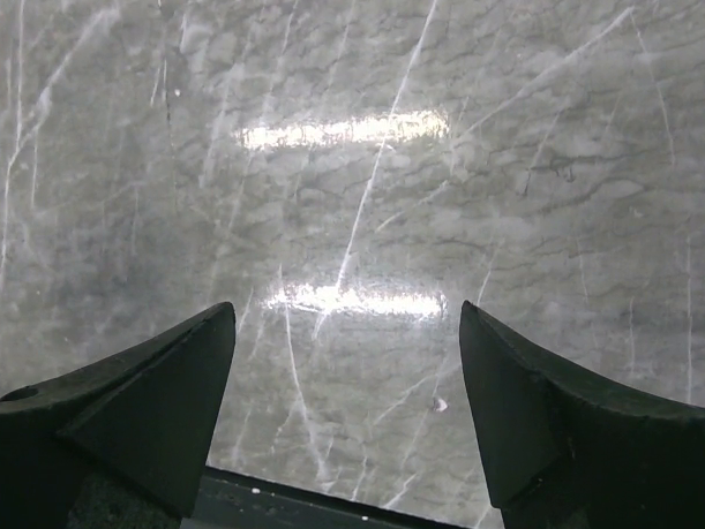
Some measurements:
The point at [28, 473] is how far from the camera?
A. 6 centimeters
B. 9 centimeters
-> A
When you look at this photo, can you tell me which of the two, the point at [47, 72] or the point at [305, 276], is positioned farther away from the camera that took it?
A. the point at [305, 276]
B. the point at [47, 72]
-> B
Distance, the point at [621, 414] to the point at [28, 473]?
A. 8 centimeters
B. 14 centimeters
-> A
